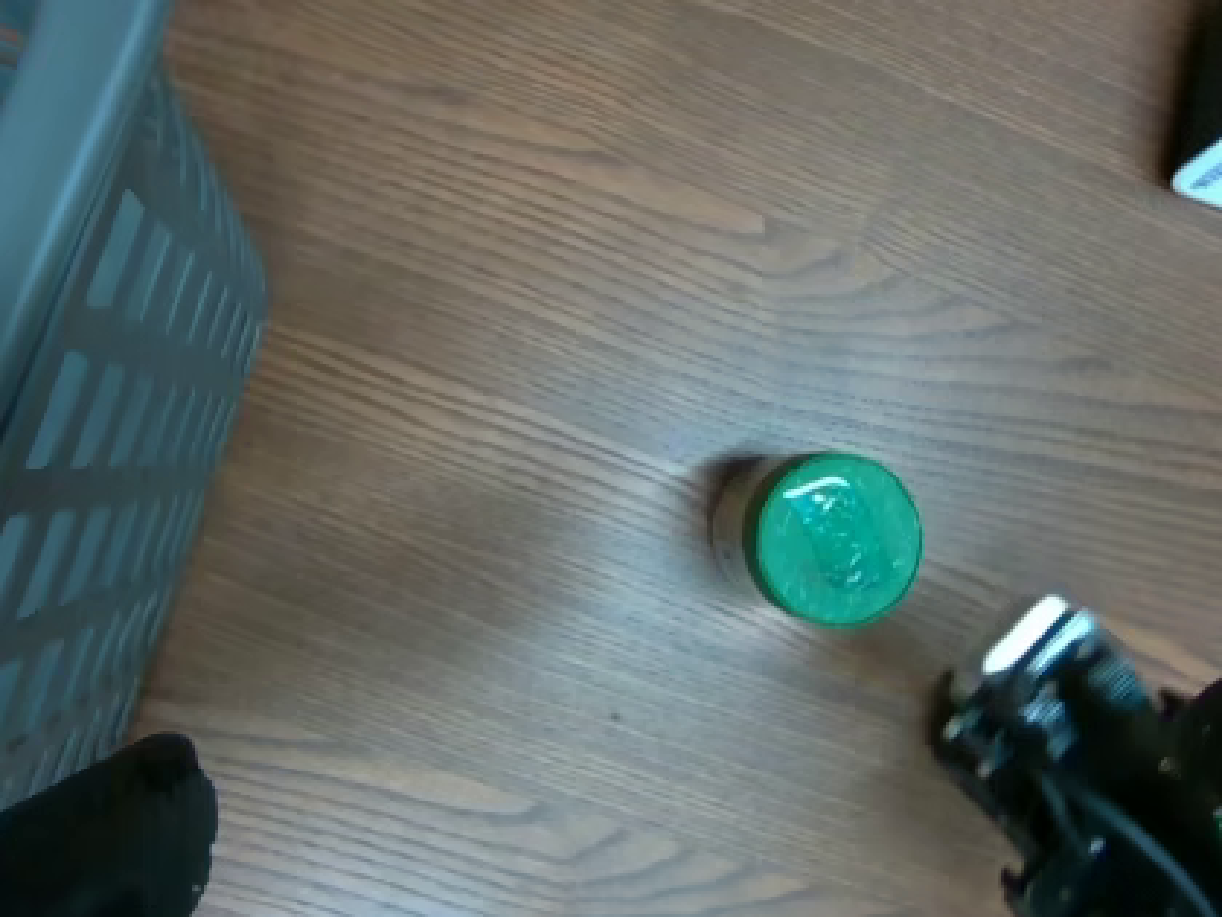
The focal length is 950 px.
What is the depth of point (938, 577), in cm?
44.8
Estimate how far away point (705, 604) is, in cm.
43.0
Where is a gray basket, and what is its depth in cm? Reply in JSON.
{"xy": [7, 298], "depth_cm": 13.3}
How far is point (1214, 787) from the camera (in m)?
0.25
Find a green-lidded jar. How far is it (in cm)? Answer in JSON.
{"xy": [816, 510], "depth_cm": 35.0}
